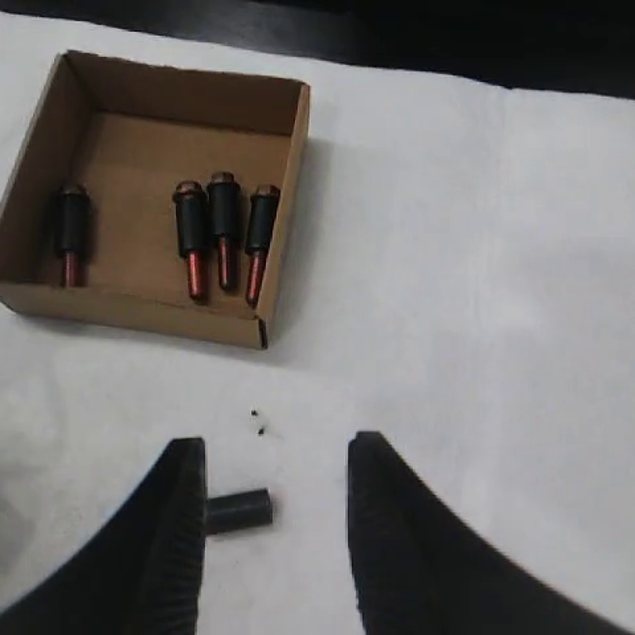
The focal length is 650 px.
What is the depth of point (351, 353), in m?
0.359
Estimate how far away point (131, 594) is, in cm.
7.3
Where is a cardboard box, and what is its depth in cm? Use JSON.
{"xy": [131, 306], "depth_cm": 32.2}
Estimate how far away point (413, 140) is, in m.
0.410
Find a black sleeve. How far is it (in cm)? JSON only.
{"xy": [240, 512], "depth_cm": 31.4}
